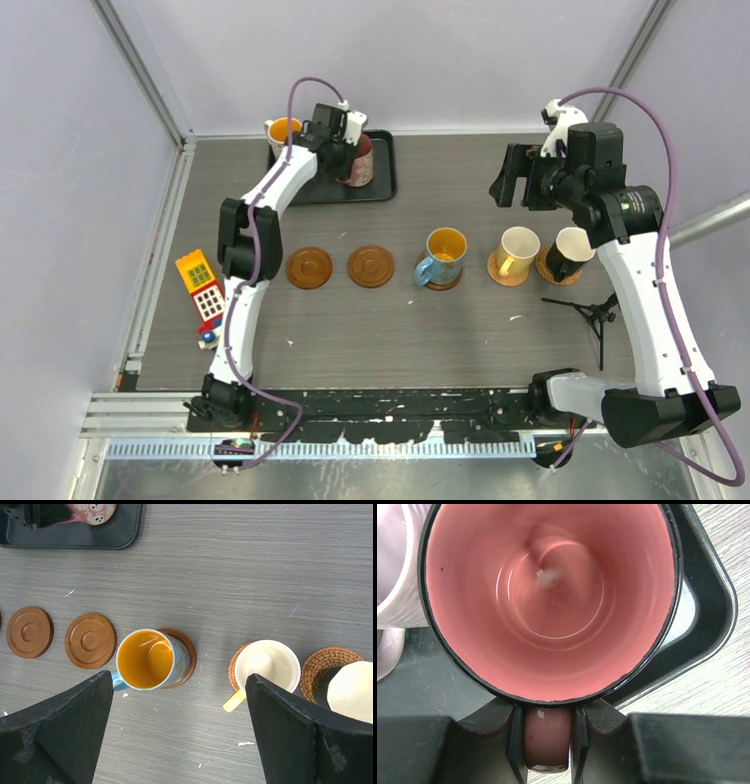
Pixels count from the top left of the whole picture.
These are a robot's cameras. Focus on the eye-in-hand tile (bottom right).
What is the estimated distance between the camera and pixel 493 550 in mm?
110

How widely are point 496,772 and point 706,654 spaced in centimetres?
17.1

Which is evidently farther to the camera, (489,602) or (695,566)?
(695,566)

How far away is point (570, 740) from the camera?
0.333ft

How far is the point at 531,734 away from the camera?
3.90 inches

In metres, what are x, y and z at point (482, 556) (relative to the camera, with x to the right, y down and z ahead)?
(-0.035, -0.037, 0.105)

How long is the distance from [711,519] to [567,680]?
17.5 cm

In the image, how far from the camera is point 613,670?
0.091 metres

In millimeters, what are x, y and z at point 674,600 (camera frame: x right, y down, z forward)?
(37, -14, 85)

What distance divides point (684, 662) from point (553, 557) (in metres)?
0.124

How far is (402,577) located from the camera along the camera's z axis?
112 millimetres

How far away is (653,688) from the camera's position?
18.8cm

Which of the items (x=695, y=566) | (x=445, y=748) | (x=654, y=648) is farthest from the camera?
(x=695, y=566)

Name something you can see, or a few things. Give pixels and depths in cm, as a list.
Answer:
- black tray (708, 591): 18.4 cm
- pink cup (551, 597): 13.1 cm

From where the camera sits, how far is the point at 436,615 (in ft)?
0.284

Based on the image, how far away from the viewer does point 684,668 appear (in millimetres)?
184

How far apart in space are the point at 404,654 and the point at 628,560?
0.196 meters

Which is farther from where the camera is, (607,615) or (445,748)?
(607,615)
